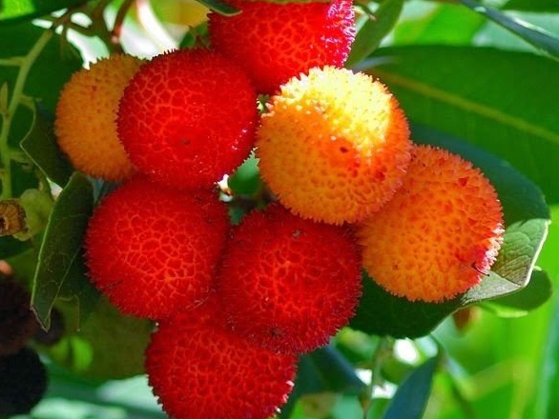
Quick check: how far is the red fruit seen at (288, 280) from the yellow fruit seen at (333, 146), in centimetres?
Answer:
1.9 centimetres
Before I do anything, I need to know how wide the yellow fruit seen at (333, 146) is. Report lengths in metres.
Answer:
About 0.020 metres, judging by the image.
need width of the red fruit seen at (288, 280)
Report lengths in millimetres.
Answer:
My estimate is 19 millimetres.
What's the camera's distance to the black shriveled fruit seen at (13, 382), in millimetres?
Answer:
Its depth is about 299 millimetres.
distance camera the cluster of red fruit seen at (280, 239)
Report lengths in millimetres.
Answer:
It's roughly 249 millimetres from the lens.
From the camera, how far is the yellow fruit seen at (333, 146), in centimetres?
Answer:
The yellow fruit seen at (333, 146) sits about 23.9 centimetres away.
